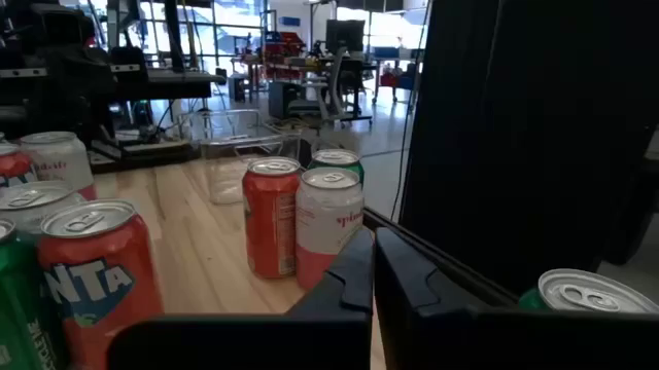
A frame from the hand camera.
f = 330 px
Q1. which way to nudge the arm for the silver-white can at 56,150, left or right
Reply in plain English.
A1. I'm going with left.

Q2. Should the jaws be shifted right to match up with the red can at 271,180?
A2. nope

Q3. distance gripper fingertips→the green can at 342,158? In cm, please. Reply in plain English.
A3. Around 25.6 centimeters, I'd say.

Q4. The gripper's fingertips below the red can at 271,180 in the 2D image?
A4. Yep.

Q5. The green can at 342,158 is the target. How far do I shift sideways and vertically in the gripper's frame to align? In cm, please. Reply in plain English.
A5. To line the gripper up with the green can at 342,158 in its own frame, it should move 0.1 centimeters right and 4.3 centimeters down.

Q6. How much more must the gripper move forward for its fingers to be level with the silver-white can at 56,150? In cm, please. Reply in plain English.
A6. 27.6 centimeters or so.

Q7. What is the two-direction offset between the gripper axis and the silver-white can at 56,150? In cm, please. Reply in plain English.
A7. The gripper should go 33.0 centimeters left and 3.9 centimeters down.

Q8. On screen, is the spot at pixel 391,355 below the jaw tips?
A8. Yep.

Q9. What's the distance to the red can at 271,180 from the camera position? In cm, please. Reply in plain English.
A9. It's roughly 31.8 centimeters from the lens.

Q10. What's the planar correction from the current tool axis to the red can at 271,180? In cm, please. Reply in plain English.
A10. The sideways and vertical offset from the gripper's axis to the red can at 271,180 is 6.8 centimeters left and 5.1 centimeters down.

